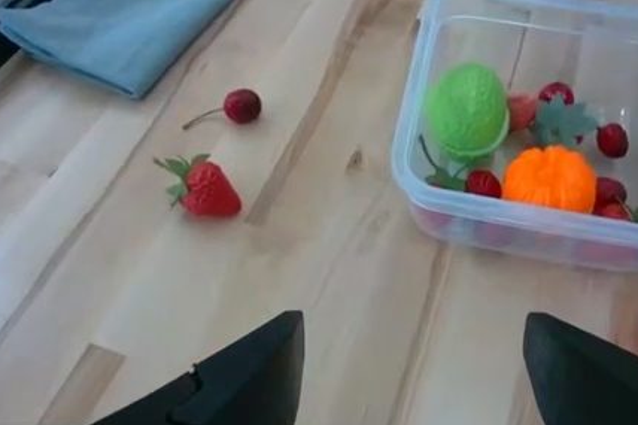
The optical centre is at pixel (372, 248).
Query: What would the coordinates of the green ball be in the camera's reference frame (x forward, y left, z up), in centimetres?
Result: (28.2, -5.4, 8.2)
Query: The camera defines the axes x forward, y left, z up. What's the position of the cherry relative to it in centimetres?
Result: (32.3, 8.9, 9.5)
